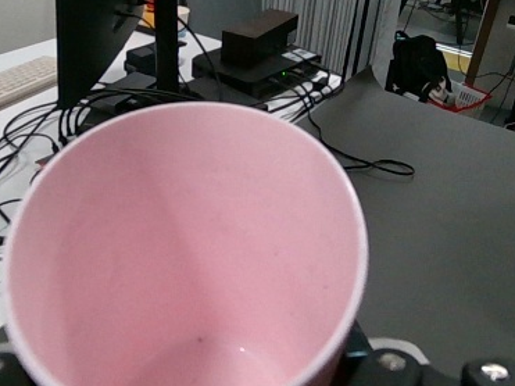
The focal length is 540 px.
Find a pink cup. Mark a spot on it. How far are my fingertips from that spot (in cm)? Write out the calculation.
Where the fingertips would meet: pixel (205, 330), depth ≈ 16.4 cm
Pink cup: pixel (186, 260), depth ≈ 16.0 cm
Forward = object depth − fingertip depth = 16.0 − 16.4 = -0.4 cm
Right of the fingertips ≈ -0.5 cm
Down from the fingertips ≈ -2.3 cm
Total distance = √(forward² + right² + down²) = √((-0.4)² + (-0.5)² + (-2.3)²) = 2.4 cm
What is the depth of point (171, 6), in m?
0.922
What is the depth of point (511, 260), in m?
0.731
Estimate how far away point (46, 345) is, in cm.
11.3
